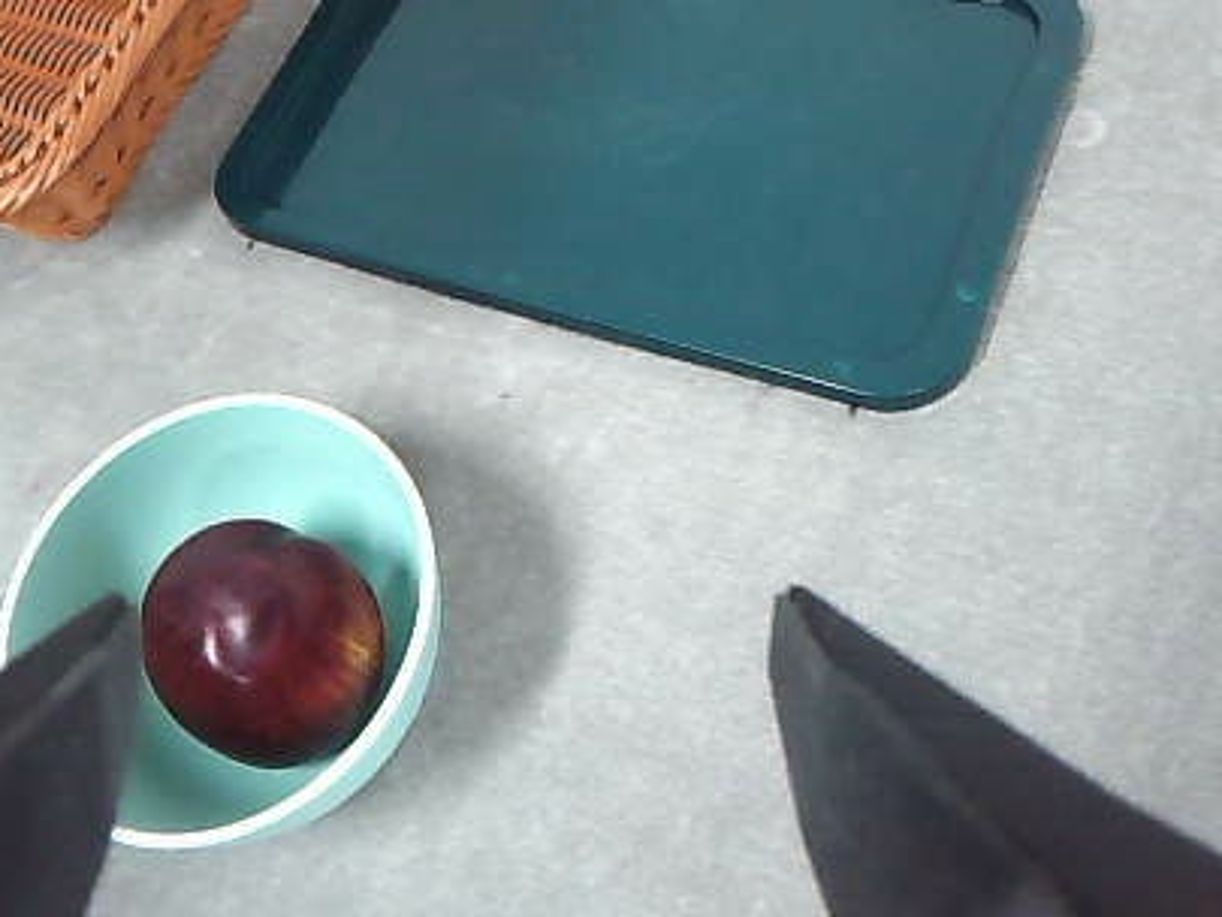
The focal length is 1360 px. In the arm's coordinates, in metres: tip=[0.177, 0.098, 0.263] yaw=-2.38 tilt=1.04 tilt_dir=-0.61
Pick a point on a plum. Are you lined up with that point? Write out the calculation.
Plum: pixel (267, 640)
Where the gripper would land, going straight down: below the picture
Gap right in the picture ~ -0.107 m
Gap up in the picture ~ 0.084 m
Picture right, in the arm's axes = (cos(yaw), sin(yaw)) = (cos(-2.38), sin(-2.38)) = (-0.724, -0.690)
Picture up, in the arm's axes = (-sin(yaw), cos(yaw)) = (0.690, -0.724)
Move = gap right * picture right + gap up * picture up = -0.107 * (-0.724, -0.690) + 0.084 * (0.690, -0.724) = (0.135, 0.013) m
Goal = tip + move = (0.177, 0.098) + (0.135, 0.013) = (0.312, 0.111) m
Length of the move = sqrt(0.135**2 + 0.013**2) = 0.136 m
Lined up (within 0.02 m)? 0.136 >= 0.02, so no
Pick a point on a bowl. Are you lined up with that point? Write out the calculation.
Bowl: pixel (248, 460)
Where the gripper would land, going straight down: below the picture
Gap right in the picture ~ -0.128 m
Gap up in the picture ~ 0.151 m
Picture right, in the arm's axes = (cos(yaw), sin(yaw)) = (cos(-2.38), sin(-2.38)) = (-0.724, -0.690)
Picture up, in the arm's axes = (-sin(yaw), cos(yaw)) = (0.690, -0.724)
Move = gap right * picture right + gap up * picture up = -0.128 * (-0.724, -0.690) + 0.151 * (0.690, -0.724) = (0.197, -0.021) m
Goal = tip + move = (0.177, 0.098) + (0.197, -0.021) = (0.374, 0.077) m
Length of the move = sqrt(0.197**2 + (-0.021)**2) = 0.198 m
Lined up (within 0.02 m)? 0.198 >= 0.02, so no
